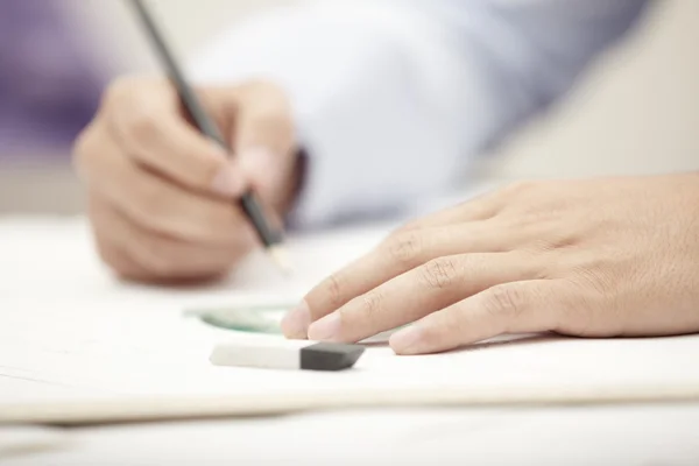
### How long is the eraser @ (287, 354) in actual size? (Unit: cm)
5.0

